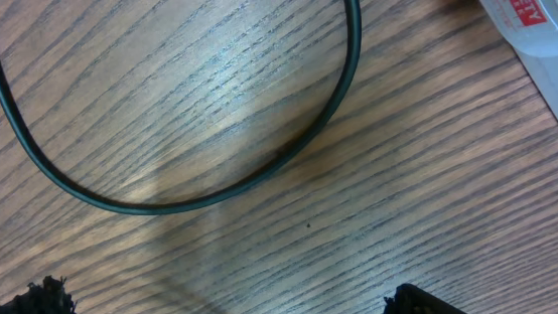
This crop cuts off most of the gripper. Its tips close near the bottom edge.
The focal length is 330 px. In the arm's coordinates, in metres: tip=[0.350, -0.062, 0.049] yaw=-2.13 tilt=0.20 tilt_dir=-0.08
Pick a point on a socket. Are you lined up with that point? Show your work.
Socket: pixel (526, 24)
Spot straight below the gripper: (247, 224)
Error right in the image ≈ 0.076 m
Error up in the image ≈ 0.076 m
Image right, in the arm's axes = (cos(yaw), sin(yaw)) = (cos(-2.13), sin(-2.13)) = (-0.531, -0.848)
Image up, in the arm's axes = (-sin(yaw), cos(yaw)) = (0.848, -0.531)
Move = error right × image right + error up × image up = 0.076 × (-0.531, -0.848) + 0.076 × (0.848, -0.531) = (0.024, -0.105) m
New position = tip + move = (0.350, -0.062) + (0.024, -0.105) = (0.374, -0.167) m
Distance to move = √(0.024² + (-0.105)²) = 0.108 m
Lined up (within 0.02 m)? 0.108 ≥ 0.02, so no
